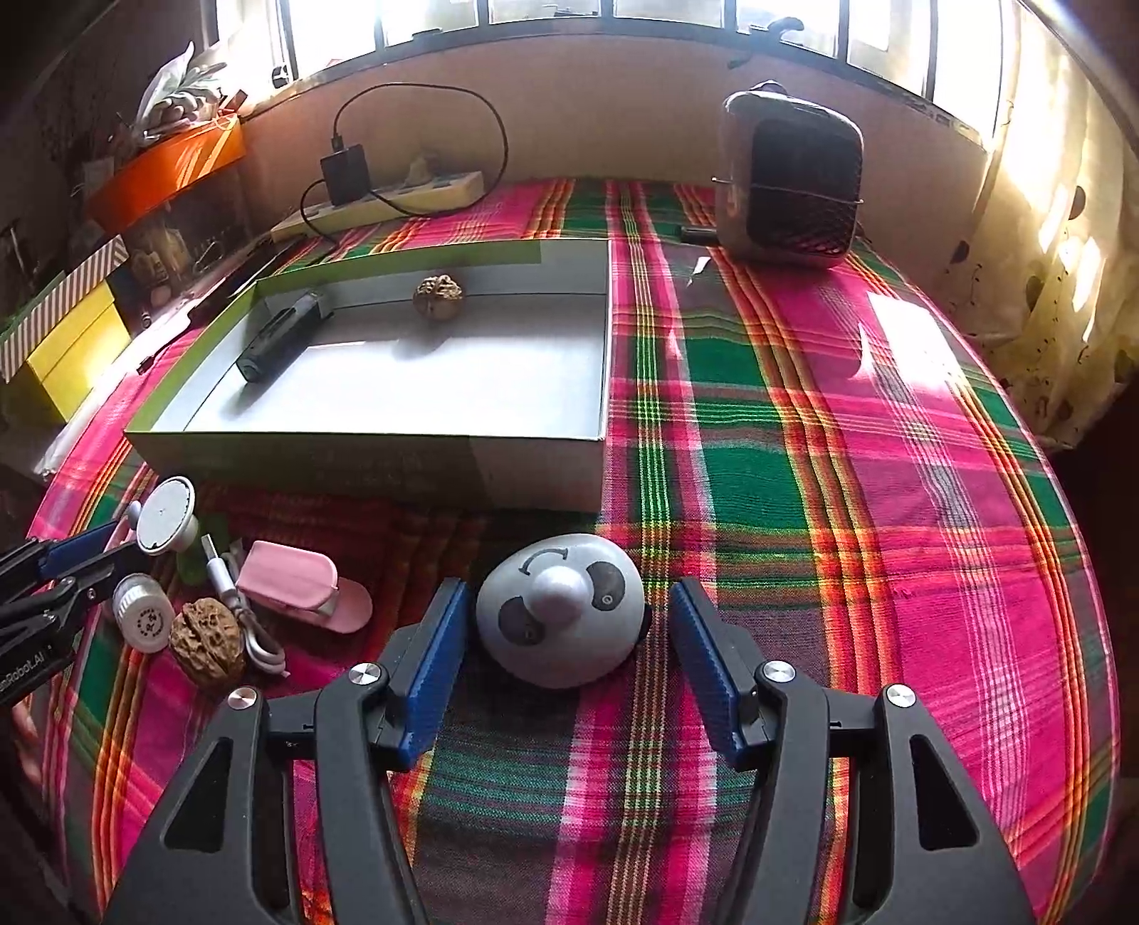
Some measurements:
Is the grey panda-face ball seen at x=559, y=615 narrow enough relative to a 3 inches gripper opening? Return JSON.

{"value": true}

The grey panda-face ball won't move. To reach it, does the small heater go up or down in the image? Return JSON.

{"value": "down"}

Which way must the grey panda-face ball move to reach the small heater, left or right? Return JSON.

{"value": "right"}

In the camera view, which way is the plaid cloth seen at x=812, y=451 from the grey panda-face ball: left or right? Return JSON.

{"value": "right"}

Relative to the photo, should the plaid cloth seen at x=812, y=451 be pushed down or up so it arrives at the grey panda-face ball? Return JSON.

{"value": "down"}

